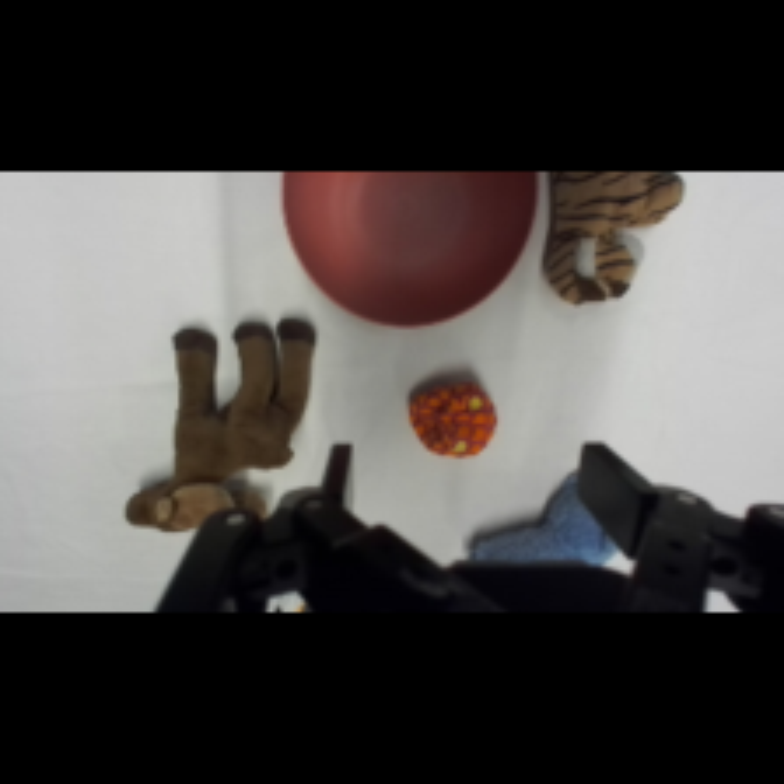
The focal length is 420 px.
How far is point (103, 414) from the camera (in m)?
0.40
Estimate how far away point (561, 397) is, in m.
0.40
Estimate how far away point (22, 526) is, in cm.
44.4
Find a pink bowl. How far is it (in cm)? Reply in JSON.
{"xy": [397, 250], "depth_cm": 35.1}
